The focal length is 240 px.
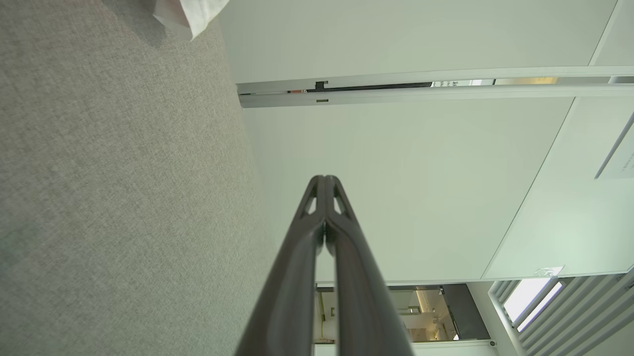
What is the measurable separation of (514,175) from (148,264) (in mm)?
1002

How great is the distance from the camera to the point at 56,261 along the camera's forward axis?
120mm

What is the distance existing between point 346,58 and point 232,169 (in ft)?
1.58

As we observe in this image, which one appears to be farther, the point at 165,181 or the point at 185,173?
the point at 185,173

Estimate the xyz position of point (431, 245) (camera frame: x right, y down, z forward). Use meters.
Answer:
(0.485, 0.320, 1.016)

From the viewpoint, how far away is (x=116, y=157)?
0.15 meters

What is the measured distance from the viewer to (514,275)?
3.467 feet

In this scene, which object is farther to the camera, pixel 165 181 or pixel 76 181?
pixel 165 181

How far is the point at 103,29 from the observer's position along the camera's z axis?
0.479 feet

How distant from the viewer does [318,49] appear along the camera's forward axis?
0.64 meters

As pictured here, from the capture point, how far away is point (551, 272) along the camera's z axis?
1.03 m

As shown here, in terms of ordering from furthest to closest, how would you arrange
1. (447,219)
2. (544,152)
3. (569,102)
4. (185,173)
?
(447,219), (544,152), (569,102), (185,173)

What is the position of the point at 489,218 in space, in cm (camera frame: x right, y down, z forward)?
(65.6, 18.2, 90.4)

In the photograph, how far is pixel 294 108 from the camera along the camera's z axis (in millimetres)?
732

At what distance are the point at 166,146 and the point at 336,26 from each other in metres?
0.56

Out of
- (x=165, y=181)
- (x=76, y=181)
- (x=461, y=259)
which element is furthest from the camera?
(x=461, y=259)

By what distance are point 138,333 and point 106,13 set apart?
222 mm

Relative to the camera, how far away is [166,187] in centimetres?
19.9

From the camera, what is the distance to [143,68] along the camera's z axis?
17.8 centimetres

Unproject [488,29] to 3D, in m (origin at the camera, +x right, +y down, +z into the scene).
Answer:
(0.420, -0.347, 0.574)

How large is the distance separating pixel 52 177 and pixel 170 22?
0.15m

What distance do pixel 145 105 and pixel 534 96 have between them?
2.867 feet

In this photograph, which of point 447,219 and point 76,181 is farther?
point 447,219
